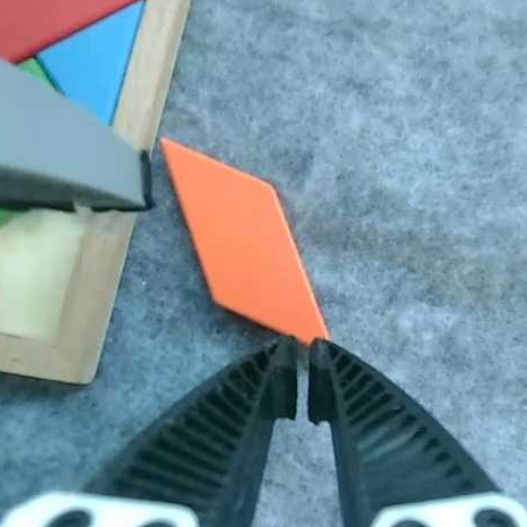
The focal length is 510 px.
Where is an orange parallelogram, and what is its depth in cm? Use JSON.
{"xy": [241, 243], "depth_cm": 13.5}
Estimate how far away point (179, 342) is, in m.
0.139
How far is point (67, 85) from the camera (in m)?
0.142
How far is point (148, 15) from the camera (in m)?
0.150
